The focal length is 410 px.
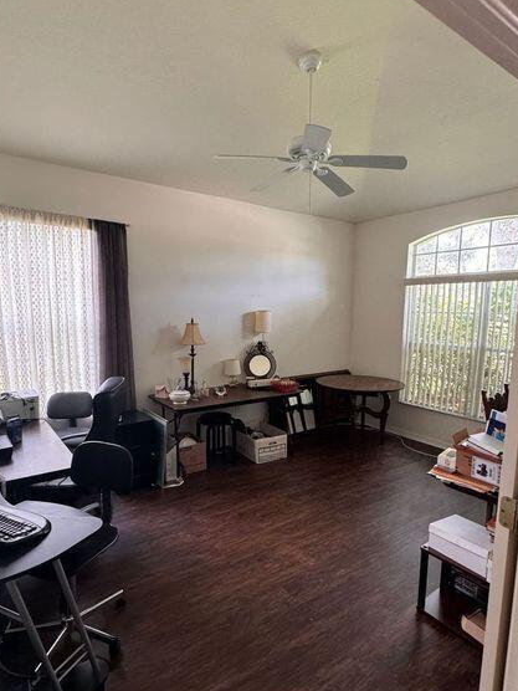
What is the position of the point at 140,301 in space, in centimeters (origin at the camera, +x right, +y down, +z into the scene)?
(-117, -43, 412)

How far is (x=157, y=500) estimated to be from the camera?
3418 millimetres

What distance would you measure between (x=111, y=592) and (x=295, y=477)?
1982 millimetres

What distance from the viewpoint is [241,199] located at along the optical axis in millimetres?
4629

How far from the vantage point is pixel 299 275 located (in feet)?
17.3

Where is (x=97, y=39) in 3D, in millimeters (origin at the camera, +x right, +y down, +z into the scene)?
(-777, -1469, 2063)

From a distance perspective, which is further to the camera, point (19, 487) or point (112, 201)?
point (112, 201)

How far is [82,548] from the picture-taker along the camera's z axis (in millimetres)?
1833

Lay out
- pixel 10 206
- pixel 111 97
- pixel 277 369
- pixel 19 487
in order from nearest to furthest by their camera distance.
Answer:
1. pixel 19 487
2. pixel 111 97
3. pixel 10 206
4. pixel 277 369

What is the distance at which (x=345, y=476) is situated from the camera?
390 cm

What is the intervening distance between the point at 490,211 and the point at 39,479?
15.1ft

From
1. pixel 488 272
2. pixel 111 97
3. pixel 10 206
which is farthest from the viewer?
pixel 488 272

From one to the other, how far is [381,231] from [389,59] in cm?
329

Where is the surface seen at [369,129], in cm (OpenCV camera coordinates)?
(79, -152, 298)

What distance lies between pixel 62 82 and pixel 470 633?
361cm

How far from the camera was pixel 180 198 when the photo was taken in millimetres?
4305

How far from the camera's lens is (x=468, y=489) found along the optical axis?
6.17 ft

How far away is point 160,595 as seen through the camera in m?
2.26

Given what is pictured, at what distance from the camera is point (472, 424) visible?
4.41 meters

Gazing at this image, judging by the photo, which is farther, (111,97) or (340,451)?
(340,451)

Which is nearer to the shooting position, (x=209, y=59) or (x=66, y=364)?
(x=209, y=59)

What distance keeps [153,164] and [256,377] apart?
8.04 feet

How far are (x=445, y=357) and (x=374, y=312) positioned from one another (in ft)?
3.85
